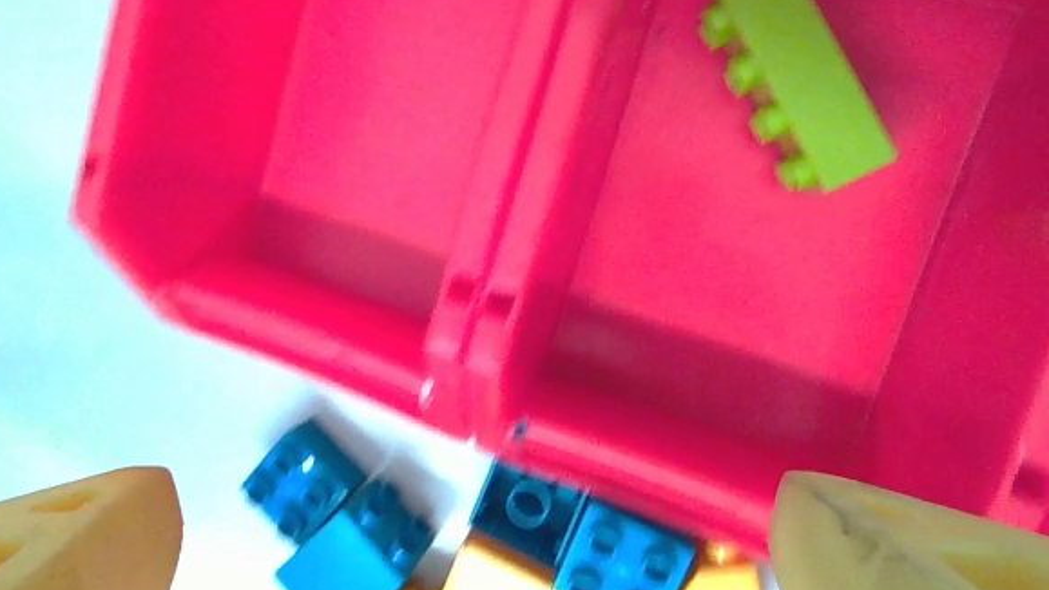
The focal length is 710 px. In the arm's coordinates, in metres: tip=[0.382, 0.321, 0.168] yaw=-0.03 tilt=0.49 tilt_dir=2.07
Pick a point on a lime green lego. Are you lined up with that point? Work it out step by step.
Lime green lego: at (789, 64)
Where the gripper would land: (590, 331)
Offset right in the image ≈ 0.055 m
Offset up in the image ≈ 0.079 m
Image right, in the arm's axes = (cos(yaw), sin(yaw)) = (cos(-0.03), sin(-0.03)) = (1.000, -0.030)
Image up, in the arm's axes = (-sin(yaw), cos(yaw)) = (0.030, 1.000)
Move = offset right × image right + offset up × image up = 0.055 × (1.000, -0.030) + 0.079 × (0.030, 1.000) = (0.057, 0.077) m
Goal = tip + move = (0.382, 0.321) + (0.057, 0.077) = (0.439, 0.398) m
Length of the move = √(0.057² + 0.077²) = 0.096 m
Lined up (within 0.02 m)? 0.096 ≥ 0.02, so no
